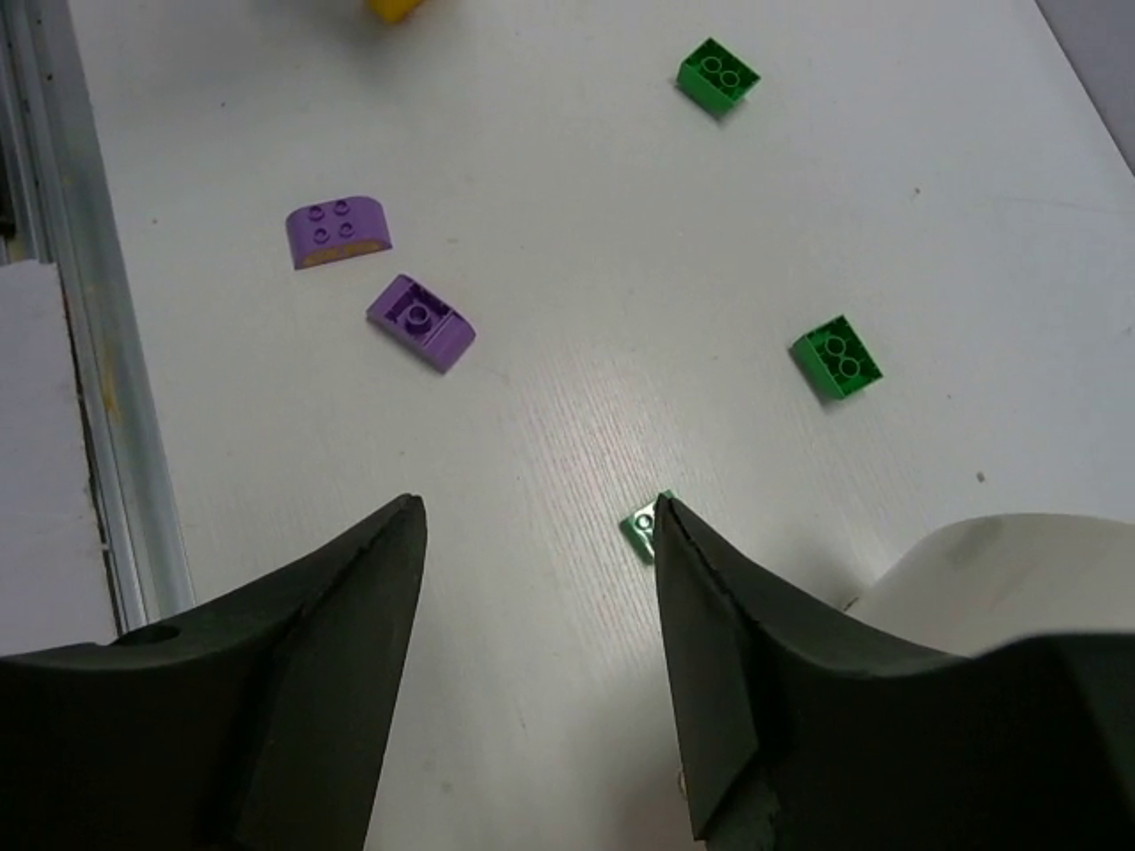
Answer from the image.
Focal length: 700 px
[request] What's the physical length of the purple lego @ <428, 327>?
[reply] 6.1 centimetres
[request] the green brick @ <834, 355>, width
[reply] 3.8 centimetres
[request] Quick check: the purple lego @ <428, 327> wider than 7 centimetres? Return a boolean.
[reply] false
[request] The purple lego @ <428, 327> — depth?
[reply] 42.5 centimetres
